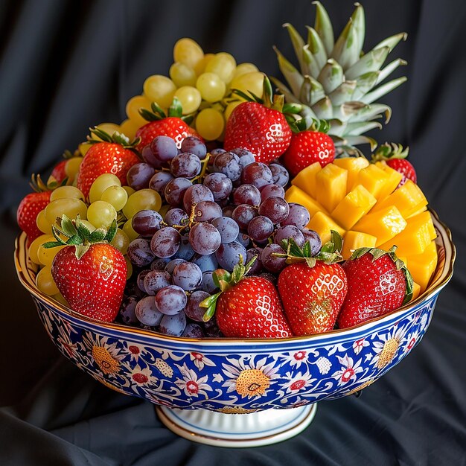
A grasp on the diced mango cube at pixel x=413, y=236 requires a jaw opening of about 1.9 centimetres.
From the look of it, the purple grape cluster at pixel x=205, y=230 is 59.0 centimetres from the camera.
The fruit bowl at pixel x=238, y=364 lies at roughly 57.9 centimetres from the camera.
